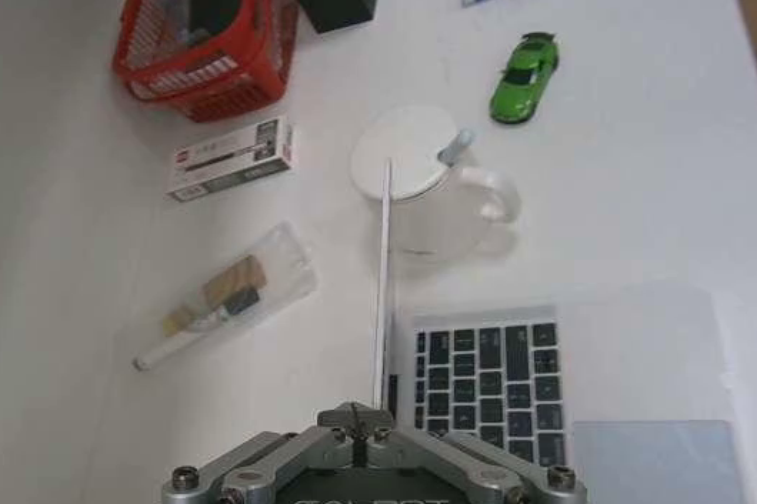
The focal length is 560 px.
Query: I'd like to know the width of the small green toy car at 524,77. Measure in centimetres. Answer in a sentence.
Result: My estimate is 3.7 cm.
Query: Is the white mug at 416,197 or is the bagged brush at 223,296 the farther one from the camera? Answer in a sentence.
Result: The bagged brush sits farther back.
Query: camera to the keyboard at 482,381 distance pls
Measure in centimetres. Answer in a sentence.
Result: It's roughly 39.2 cm from the lens.
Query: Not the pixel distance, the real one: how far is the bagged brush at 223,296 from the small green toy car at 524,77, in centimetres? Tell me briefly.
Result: approx 32.6 cm
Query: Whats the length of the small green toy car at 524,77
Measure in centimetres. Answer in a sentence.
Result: It measures roughly 8.6 cm.
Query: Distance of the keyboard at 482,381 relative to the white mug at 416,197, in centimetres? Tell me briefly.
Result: Around 13.6 cm, point to point.
